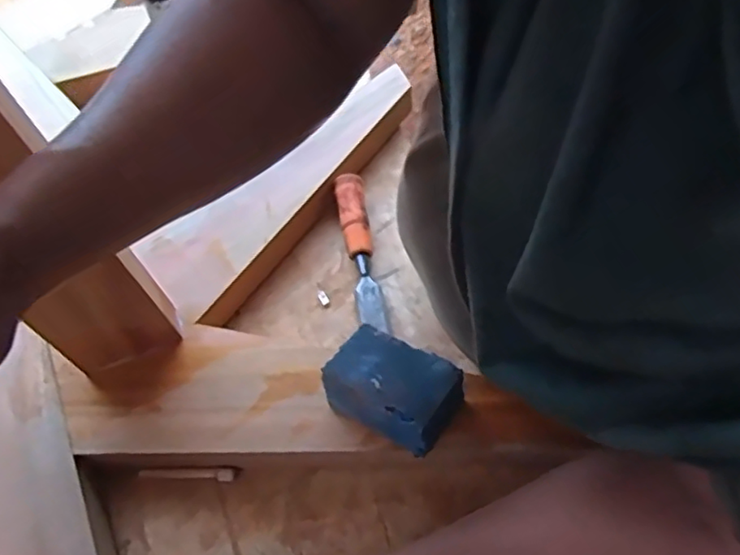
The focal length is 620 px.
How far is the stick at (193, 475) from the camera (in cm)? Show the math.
Edges: (138, 475), (235, 475)
Physical span ≈ 7.4 cm
Apparent span = 235 − 138 = 97 px
Distance = focal length × physical span / apparent span = 620 × 7.4 / 97 = 47.3 cm
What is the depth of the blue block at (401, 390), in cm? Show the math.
Edges: (334, 354), (451, 419)
Physical span ≈ 9.6 cm
Apparent span = √((451 − 334)² + (419 − 354)²) = 134 px
Distance = focal length × physical span / apparent span = 620 × 9.6 / 134 = 44.4 cm
